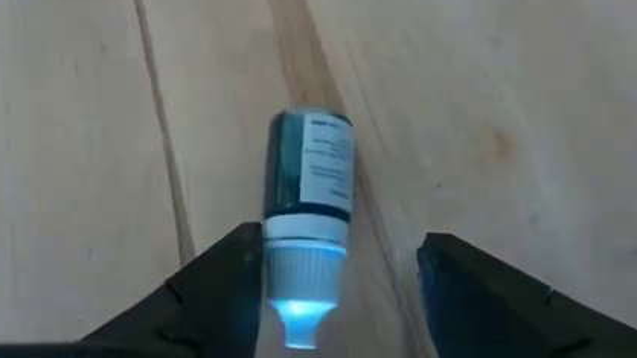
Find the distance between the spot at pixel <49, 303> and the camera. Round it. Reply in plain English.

About 0.13 meters from the camera.

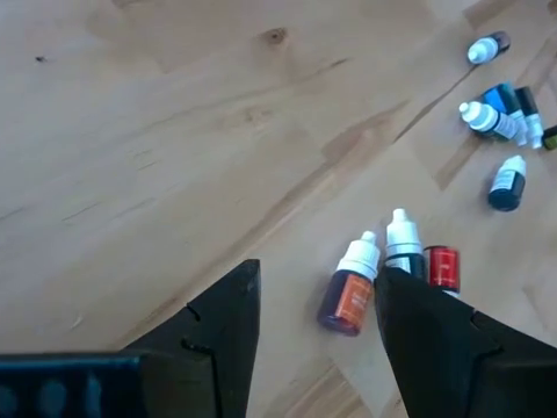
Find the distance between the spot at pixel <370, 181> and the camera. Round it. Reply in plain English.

About 0.22 meters from the camera.

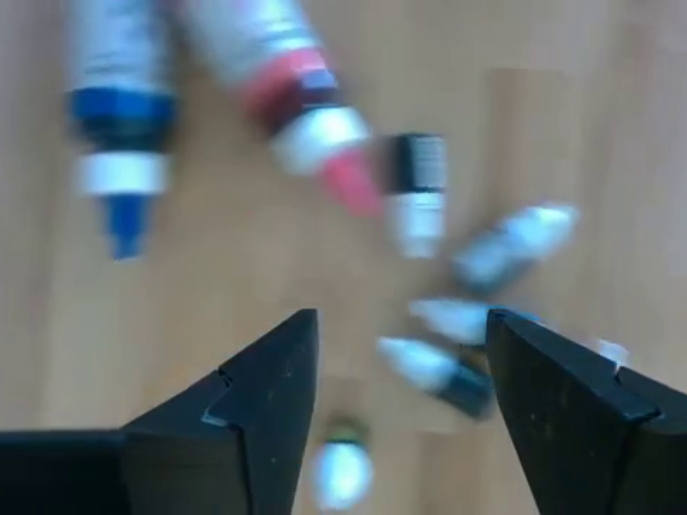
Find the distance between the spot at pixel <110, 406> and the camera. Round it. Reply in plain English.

About 0.20 meters from the camera.

